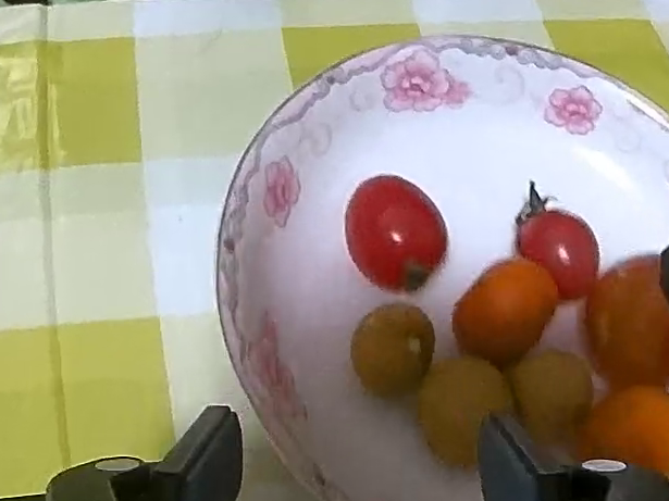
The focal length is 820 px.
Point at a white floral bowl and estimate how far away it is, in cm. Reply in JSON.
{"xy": [473, 116], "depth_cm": 28.3}
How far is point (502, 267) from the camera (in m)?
0.230
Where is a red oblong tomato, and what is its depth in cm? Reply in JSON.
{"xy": [395, 229], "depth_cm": 23.5}
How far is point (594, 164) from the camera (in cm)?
28.5
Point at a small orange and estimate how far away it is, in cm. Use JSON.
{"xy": [509, 303], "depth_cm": 22.6}
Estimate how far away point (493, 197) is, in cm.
27.6
